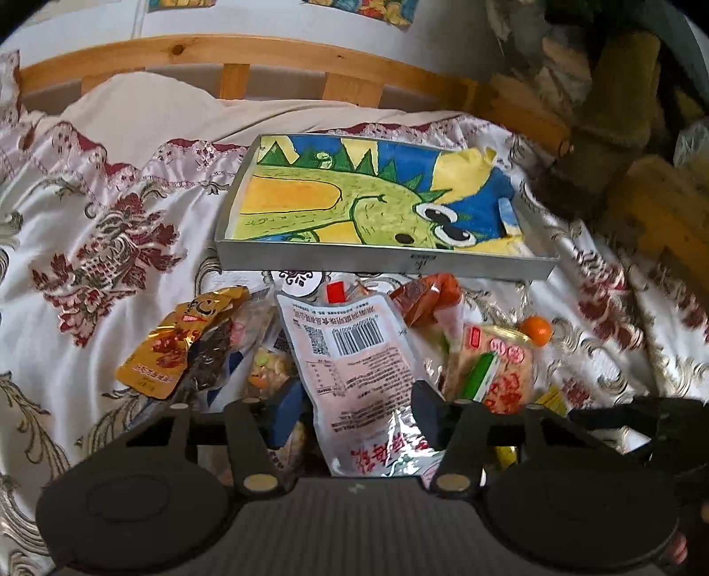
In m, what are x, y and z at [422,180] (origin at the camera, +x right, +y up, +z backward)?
(0.094, 0.185, -0.445)

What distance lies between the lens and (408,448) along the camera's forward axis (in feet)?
0.569

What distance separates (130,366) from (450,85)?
29.82 inches

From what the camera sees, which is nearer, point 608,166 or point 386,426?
point 386,426

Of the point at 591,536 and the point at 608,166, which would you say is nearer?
the point at 591,536

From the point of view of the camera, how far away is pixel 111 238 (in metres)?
0.245

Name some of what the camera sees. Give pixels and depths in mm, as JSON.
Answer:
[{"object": "shallow grey box", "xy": [381, 262], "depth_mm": 293}, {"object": "pink-white packet", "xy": [355, 368], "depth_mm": 195}, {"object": "small orange", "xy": [536, 329], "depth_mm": 289}, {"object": "beige pillow", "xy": [177, 111], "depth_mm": 371}, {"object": "gold packet", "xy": [172, 341], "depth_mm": 197}, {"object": "wooden bed rail", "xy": [274, 49], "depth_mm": 421}]

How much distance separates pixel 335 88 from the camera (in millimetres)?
517

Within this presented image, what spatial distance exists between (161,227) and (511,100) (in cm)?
71.7

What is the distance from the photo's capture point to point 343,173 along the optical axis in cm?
42.5

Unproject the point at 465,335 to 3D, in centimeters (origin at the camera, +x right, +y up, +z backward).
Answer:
(8.8, -2.2, -25.9)

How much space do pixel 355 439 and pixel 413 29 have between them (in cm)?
76.3

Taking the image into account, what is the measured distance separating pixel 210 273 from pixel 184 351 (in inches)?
4.15

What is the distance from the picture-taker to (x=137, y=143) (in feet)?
1.107

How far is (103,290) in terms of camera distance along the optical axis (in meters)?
0.209

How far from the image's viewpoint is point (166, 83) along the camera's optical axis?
359 mm

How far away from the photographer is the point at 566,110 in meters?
0.427

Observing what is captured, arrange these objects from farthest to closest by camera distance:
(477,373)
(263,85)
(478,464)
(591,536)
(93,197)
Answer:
(263,85), (93,197), (477,373), (478,464), (591,536)
